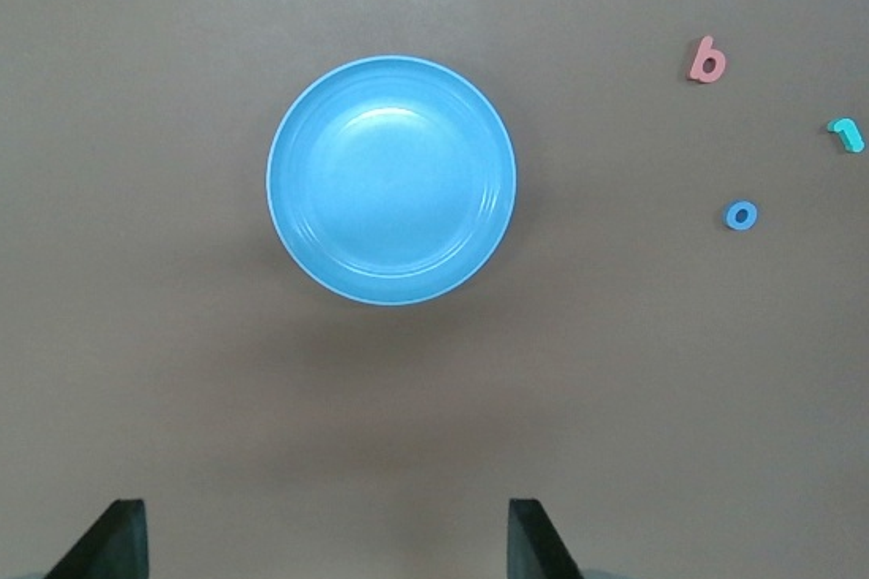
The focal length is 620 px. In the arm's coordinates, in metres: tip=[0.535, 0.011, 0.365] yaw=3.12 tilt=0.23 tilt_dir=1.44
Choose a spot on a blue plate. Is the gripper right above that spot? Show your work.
Blue plate: at (391, 177)
Where the gripper would land: (365, 217)
Offset right in the image ≈ 0.022 m
Offset up in the image ≈ 0.032 m
Image right, in the arm's axes = (cos(yaw), sin(yaw)) = (cos(3.12), sin(3.12)) = (-1.000, 0.022)
Image up, in the arm's axes = (-sin(yaw), cos(yaw)) = (-0.022, -1.000)
Move = offset right × image right + offset up × image up = 0.022 × (-1.000, 0.022) + 0.032 × (-0.022, -1.000) = (-0.023, -0.032) m
Goal = tip + move = (0.535, 0.011) + (-0.023, -0.032) = (0.512, -0.021) m
Distance to move = √((-0.023)² + (-0.032)²) = 0.039 m
Lined up (within 0.02 m)? 0.039 ≥ 0.02, so no
